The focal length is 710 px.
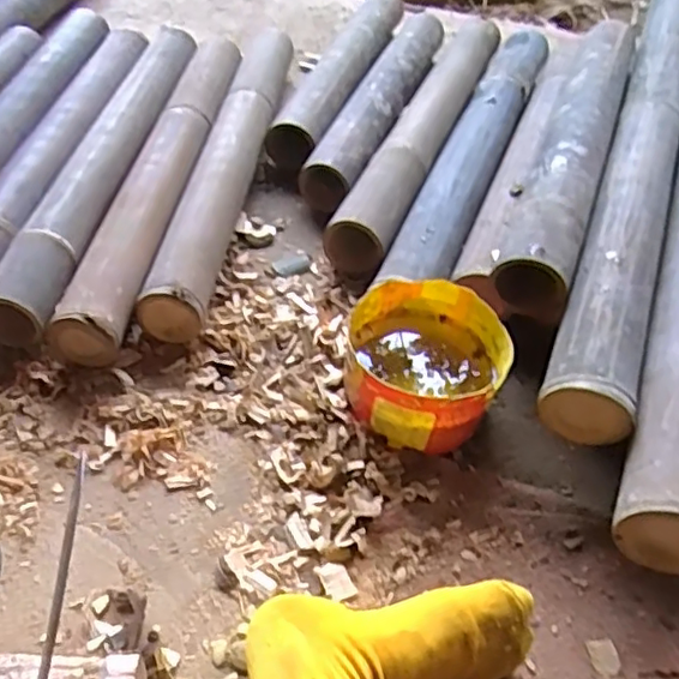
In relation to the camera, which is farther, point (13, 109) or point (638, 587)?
point (13, 109)

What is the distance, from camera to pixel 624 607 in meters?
0.594

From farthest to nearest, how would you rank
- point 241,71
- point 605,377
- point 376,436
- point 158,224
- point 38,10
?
point 38,10
point 241,71
point 158,224
point 376,436
point 605,377

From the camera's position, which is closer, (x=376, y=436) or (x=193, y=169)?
(x=376, y=436)

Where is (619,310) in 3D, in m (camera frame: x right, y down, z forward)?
(0.244, -0.025, 0.635)

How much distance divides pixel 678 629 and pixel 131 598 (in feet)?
1.443

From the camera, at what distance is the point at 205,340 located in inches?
28.86

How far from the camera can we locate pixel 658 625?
0.588m

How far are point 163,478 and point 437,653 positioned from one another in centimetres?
28.6

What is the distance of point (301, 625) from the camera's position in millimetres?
500

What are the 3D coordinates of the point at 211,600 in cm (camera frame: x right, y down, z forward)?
(-10.6, 21.6, 57.6)

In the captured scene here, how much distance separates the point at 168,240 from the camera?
0.748 meters

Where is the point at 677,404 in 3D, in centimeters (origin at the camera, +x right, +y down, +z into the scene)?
(26.7, 5.3, 57.6)

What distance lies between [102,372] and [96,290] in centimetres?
8.1

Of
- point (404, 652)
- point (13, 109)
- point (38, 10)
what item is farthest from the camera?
point (38, 10)

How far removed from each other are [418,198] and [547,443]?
0.314 m

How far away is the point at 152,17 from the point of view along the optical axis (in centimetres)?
115.8

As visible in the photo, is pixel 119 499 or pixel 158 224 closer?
pixel 119 499

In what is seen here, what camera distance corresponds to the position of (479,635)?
0.515m

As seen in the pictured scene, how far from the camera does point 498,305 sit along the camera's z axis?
2.499ft

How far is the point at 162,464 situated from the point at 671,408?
0.438m

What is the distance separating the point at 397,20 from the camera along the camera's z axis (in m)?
1.093

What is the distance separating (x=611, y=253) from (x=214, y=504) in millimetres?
440
